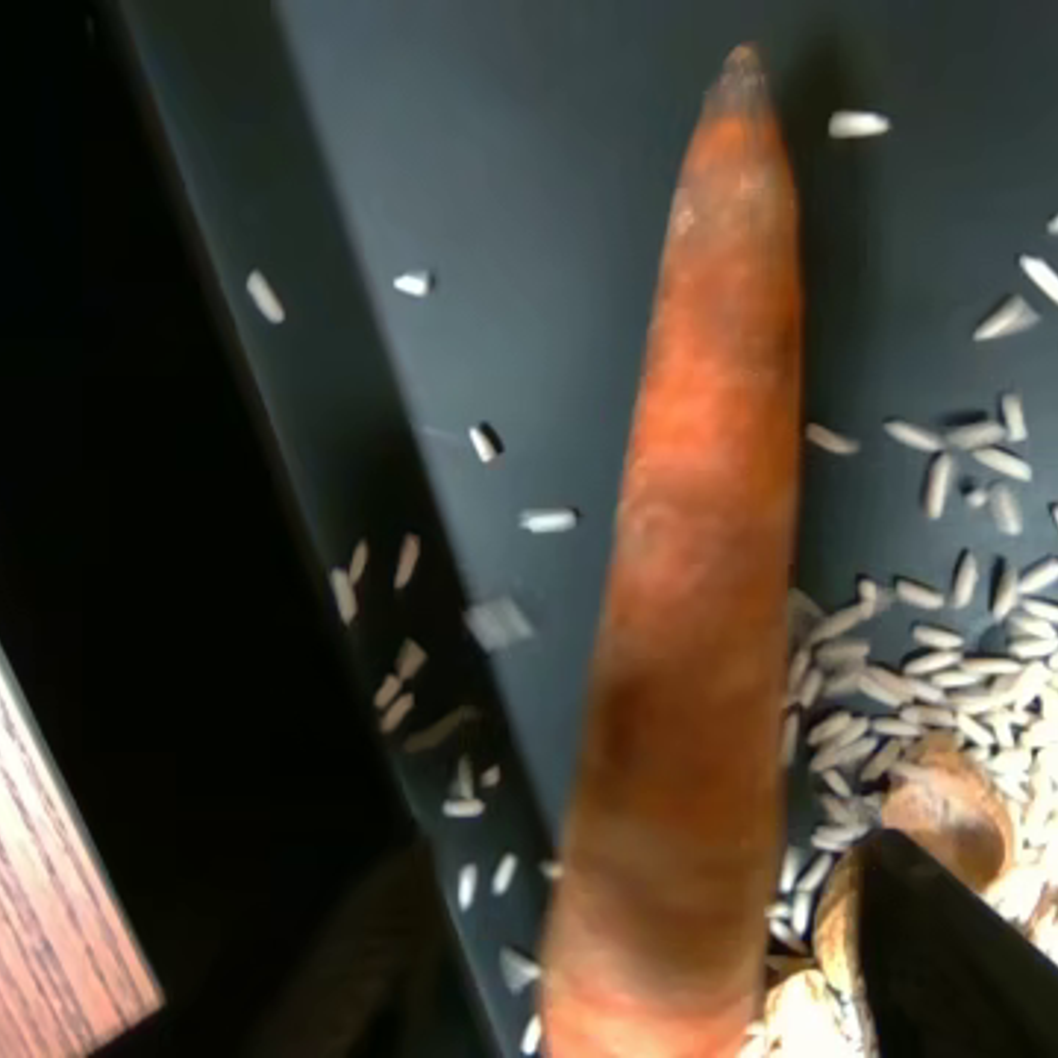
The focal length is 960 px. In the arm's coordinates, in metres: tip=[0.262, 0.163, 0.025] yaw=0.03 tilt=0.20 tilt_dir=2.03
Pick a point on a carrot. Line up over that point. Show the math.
Carrot: pixel (692, 559)
Where the gripper would land: (646, 826)
Offset right in the image ≈ 0.004 m
Offset up in the image ≈ 0.029 m
Image right, in the arm's axes = (cos(yaw), sin(yaw)) = (cos(0.03), sin(0.03)) = (1.000, 0.030)
Image up, in the arm's axes = (-sin(yaw), cos(yaw)) = (-0.030, 1.000)
Move = offset right × image right + offset up × image up = 0.004 × (1.000, 0.030) + 0.029 × (-0.030, 1.000) = (0.003, 0.029) m
New position = tip + move = (0.262, 0.163) + (0.003, 0.029) = (0.265, 0.192) m
Length of the move = √(0.003² + 0.029²) = 0.029 m
Lined up to begin with (within 0.02 m)? 0.029 ≥ 0.02, so no
